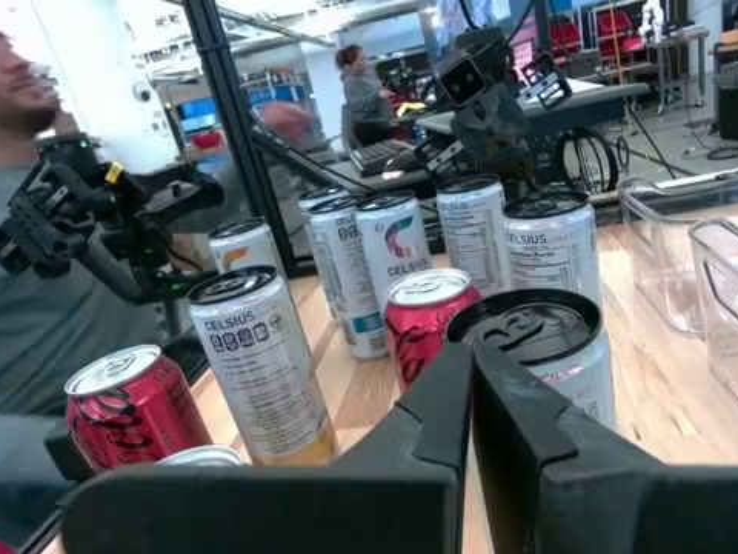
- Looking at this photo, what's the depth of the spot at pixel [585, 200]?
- ~29.0 centimeters
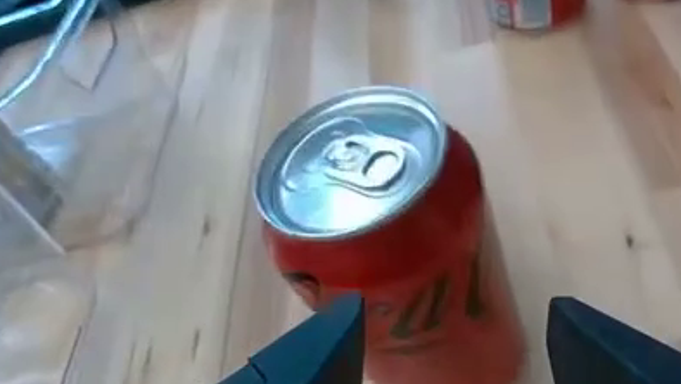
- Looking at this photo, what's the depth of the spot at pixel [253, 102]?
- ~41.2 centimeters
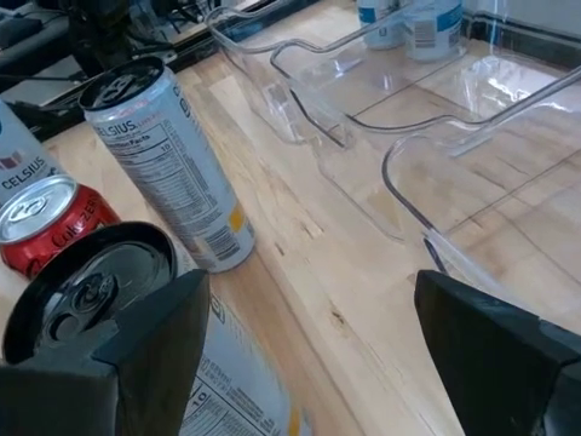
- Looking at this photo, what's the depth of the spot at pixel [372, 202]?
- ~32.0 centimeters
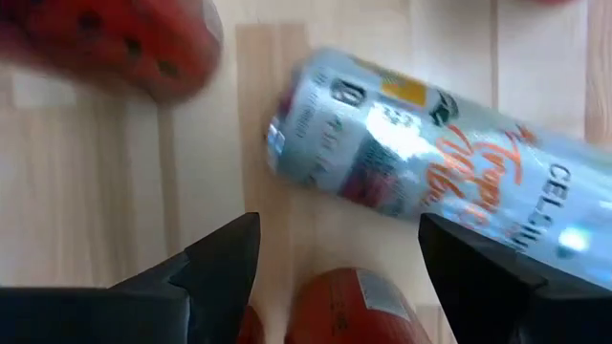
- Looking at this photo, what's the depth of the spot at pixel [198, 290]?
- ~6.2 centimeters
